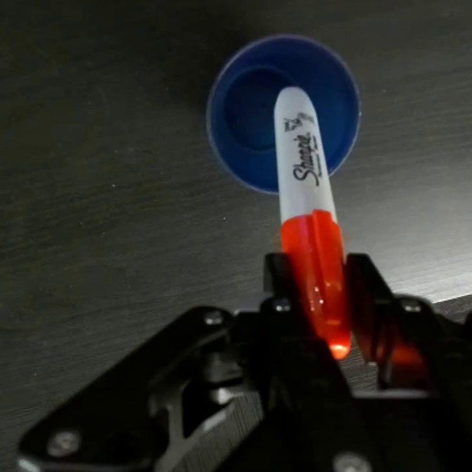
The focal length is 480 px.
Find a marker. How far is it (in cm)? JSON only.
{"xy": [312, 240], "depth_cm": 16.6}
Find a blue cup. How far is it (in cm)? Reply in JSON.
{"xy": [283, 61], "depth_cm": 26.7}
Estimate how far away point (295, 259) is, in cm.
16.5
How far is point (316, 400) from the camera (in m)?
0.09
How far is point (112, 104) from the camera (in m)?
0.30
